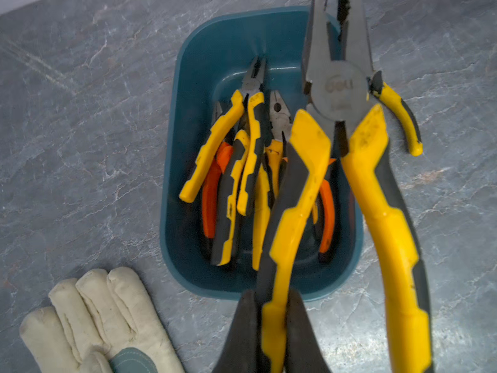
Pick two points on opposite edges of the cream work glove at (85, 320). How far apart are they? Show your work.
True span ~ 15.2 cm
Edges: (23, 320), (159, 320)
Span in the image = 159 - 23 = 136 px
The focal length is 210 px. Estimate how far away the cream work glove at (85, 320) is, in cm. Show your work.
Distance from the camera = focal length * true span / span in the image = 210 * 15.2 / 136 = 23.5 cm
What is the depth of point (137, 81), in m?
0.292
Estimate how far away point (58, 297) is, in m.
0.230
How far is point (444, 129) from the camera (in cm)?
22.3
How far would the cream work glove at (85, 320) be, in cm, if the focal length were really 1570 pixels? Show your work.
Distance from the camera = focal length * true span / span in the image = 1570 * 15.2 / 136 = 175.5 cm
